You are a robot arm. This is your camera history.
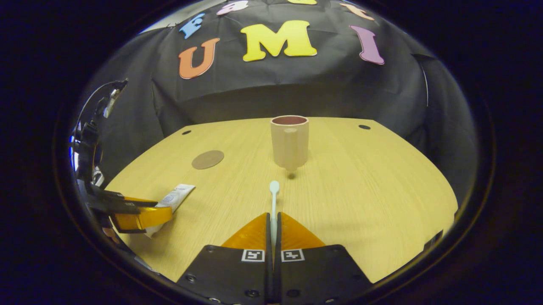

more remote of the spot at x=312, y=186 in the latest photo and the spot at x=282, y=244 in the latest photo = spot at x=312, y=186 in the latest photo
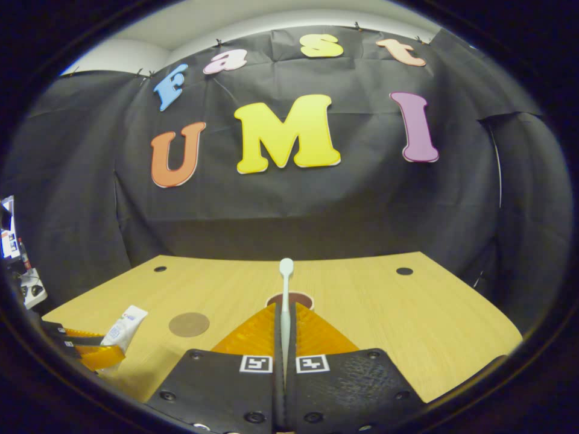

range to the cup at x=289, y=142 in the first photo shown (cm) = 22
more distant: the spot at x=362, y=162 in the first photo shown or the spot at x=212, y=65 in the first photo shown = spot at x=212, y=65 in the first photo shown
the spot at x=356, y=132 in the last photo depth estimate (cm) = 56
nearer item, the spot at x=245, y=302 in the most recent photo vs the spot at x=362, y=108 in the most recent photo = spot at x=245, y=302 in the most recent photo
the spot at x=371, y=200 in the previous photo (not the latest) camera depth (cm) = 18
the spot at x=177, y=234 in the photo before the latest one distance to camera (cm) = 14
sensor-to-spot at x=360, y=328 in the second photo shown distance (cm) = 29
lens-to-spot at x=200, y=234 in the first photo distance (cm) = 15
